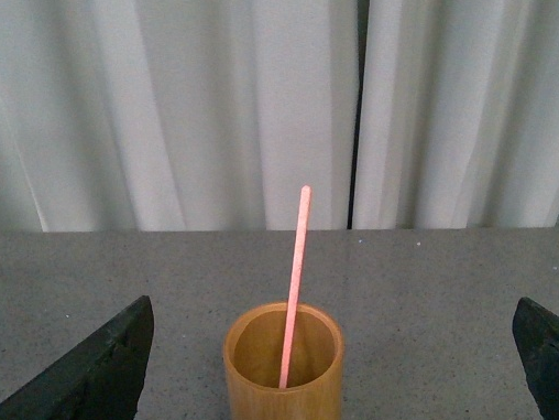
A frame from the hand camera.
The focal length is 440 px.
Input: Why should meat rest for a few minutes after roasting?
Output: Resting helps the meat hold on to its juices when it is cut.
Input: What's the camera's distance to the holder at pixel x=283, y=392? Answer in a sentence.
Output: The range from the camera to the holder at pixel x=283, y=392 is 26.4 cm.
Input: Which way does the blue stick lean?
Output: The stick is pink, and its top leans slightly right.
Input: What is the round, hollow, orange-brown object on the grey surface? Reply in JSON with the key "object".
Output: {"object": "cup"}
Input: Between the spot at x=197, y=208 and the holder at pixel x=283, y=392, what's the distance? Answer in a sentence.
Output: Between the spot at x=197, y=208 and the holder at pixel x=283, y=392, the distance is 43.0 cm.
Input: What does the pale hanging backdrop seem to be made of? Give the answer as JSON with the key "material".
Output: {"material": "fabric"}
